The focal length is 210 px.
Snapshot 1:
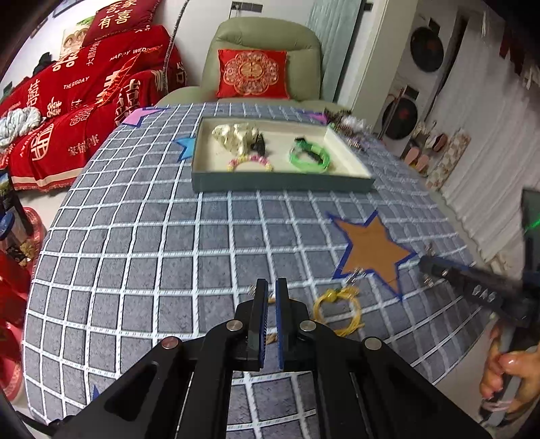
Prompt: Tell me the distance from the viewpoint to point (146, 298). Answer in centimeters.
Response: 16.7

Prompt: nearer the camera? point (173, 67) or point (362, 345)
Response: point (362, 345)

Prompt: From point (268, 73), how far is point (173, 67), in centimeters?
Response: 74.0

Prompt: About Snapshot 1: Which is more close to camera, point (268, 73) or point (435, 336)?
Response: point (435, 336)

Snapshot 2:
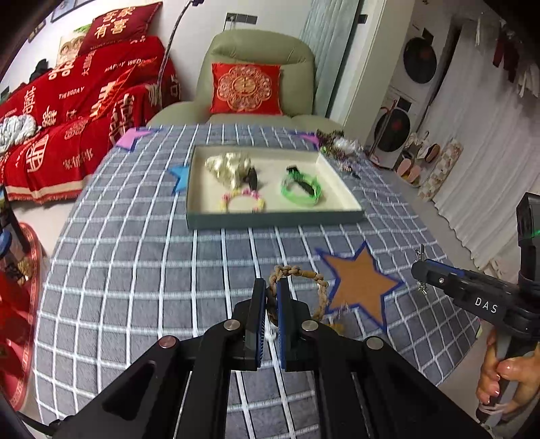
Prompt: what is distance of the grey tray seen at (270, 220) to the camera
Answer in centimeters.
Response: 29.8

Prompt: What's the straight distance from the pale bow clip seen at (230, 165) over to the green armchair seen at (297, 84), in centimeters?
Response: 116.9

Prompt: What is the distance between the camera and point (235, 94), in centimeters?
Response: 95.8

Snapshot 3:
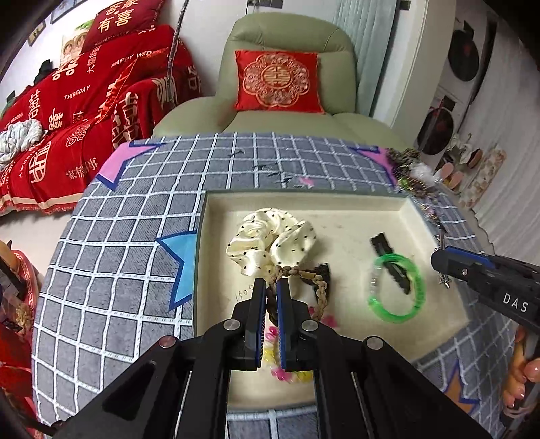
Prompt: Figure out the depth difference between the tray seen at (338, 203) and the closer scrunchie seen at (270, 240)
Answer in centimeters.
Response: 8.2

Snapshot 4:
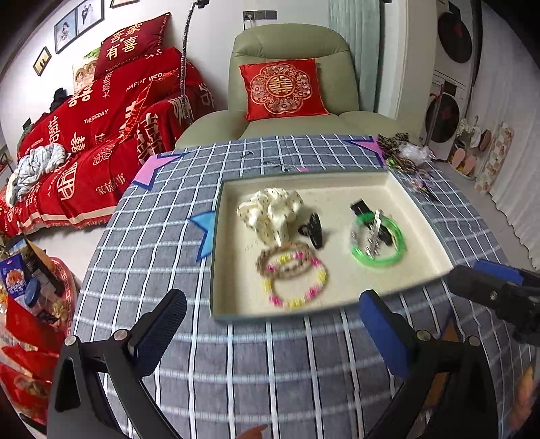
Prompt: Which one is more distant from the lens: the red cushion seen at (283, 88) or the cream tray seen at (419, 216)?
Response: red cushion

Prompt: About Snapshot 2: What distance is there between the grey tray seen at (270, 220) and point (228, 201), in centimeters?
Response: 8.2

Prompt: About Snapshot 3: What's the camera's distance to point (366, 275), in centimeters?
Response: 21.0

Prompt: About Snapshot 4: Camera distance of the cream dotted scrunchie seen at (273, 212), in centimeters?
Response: 24.5

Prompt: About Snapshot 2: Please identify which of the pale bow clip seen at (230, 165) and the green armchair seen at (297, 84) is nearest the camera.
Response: pale bow clip

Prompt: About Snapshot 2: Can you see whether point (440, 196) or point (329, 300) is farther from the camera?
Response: point (440, 196)

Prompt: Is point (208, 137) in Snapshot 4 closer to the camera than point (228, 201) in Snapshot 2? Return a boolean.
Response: False

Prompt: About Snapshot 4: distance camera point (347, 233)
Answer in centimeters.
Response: 26.6

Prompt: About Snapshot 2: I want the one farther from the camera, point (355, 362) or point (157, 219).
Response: point (157, 219)

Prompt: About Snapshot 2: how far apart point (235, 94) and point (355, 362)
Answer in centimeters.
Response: 122.7

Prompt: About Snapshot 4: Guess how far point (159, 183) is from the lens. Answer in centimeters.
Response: 37.9

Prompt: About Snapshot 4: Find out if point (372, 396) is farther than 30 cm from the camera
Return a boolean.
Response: False

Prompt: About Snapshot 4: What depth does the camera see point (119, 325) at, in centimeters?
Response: 18.6

